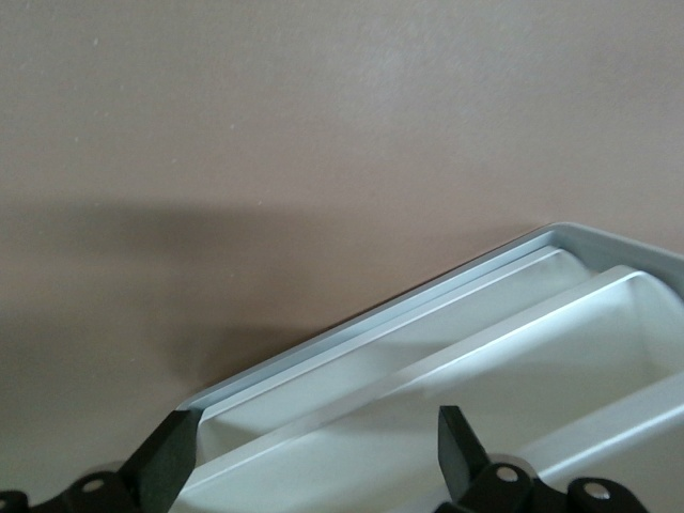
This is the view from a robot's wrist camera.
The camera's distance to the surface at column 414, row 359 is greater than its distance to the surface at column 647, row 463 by 0.10 meters.
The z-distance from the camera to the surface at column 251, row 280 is 0.26 meters.
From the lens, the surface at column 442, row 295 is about 0.26 meters away.
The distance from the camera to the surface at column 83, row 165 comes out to 0.23 meters.
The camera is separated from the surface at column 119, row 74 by 0.22 meters.
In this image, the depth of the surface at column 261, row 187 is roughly 0.25 meters.
